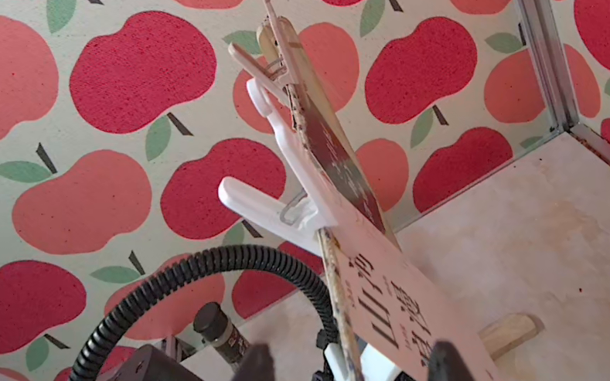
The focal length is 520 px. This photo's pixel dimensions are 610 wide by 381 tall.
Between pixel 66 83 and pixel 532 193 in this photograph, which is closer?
pixel 66 83

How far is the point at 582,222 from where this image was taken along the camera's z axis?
0.683 meters

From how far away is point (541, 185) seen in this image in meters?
0.757

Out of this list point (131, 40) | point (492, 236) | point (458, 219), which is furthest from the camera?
point (458, 219)

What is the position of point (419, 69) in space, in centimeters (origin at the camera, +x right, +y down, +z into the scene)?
(17.5, -17.3, 75.8)

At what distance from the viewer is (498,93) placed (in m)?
0.809

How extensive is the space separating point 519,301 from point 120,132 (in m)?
0.560

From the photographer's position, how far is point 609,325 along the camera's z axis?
0.586m

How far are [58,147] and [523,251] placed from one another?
2.087ft

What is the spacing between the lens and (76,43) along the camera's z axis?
2.155ft

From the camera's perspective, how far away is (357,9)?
0.692 m

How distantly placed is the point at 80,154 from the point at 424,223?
508mm

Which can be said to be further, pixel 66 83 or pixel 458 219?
pixel 458 219

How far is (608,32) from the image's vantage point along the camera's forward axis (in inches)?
24.17

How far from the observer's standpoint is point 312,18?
688 millimetres

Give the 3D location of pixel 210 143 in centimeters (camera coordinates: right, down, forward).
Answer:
(-13.3, -6.9, 76.3)

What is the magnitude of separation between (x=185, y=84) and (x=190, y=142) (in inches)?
3.31

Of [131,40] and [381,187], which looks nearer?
[131,40]

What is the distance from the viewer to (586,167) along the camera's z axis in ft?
2.411

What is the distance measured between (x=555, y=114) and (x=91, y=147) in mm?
708

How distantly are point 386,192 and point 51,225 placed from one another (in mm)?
502

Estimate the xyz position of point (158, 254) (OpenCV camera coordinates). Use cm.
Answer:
(-21.9, 8.2, 85.0)

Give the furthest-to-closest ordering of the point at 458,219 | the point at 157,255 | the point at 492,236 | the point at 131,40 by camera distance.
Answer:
the point at 157,255, the point at 458,219, the point at 492,236, the point at 131,40
